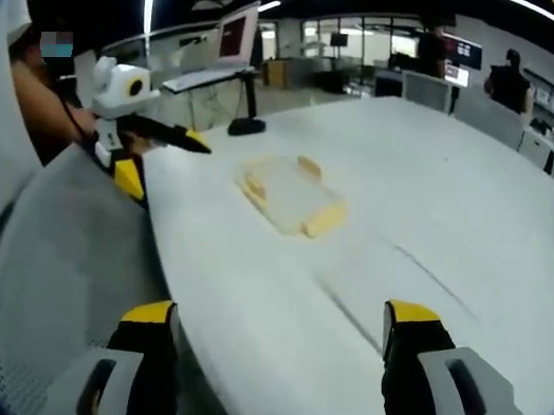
Q1. What's the z-distance of the surface at (343, 258) from the camera?
(a) 47.0cm
(b) 24.1cm
(c) 12.4cm
A1. b

Q2. distance from the surface at (425, 126) to the surface at (220, 34)?
(a) 55.8cm
(b) 87.7cm
A2. b

Q3. Can you estimate how far the surface at (222, 281) is from the surface at (343, 258)?
(a) 8.7cm
(b) 13.5cm
(c) 32.6cm
(d) 21.0cm
A3. b

Q4. Identify whichever of the surface at (425, 126) and the surface at (222, 281) lies farther from the camera.
(a) the surface at (222, 281)
(b) the surface at (425, 126)
A4. b

